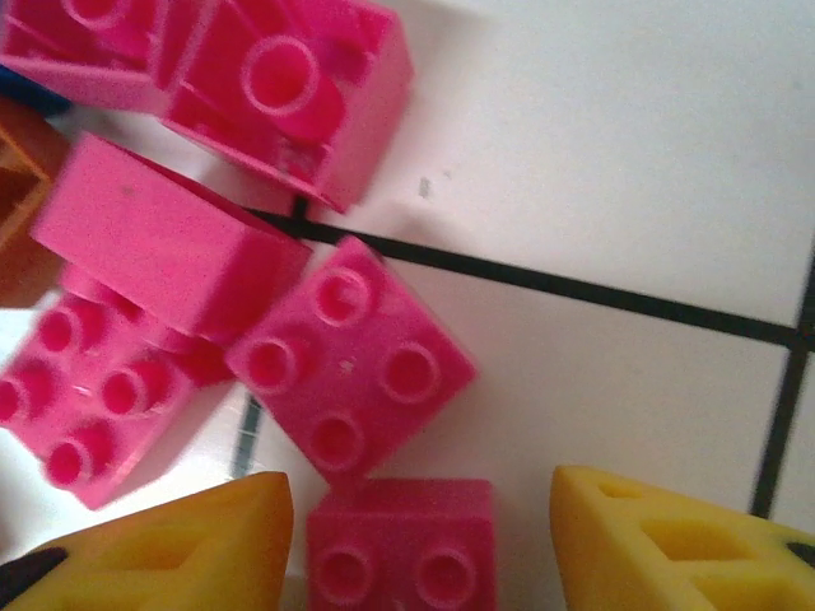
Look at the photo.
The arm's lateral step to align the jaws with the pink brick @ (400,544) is 0.3 centimeters to the left.
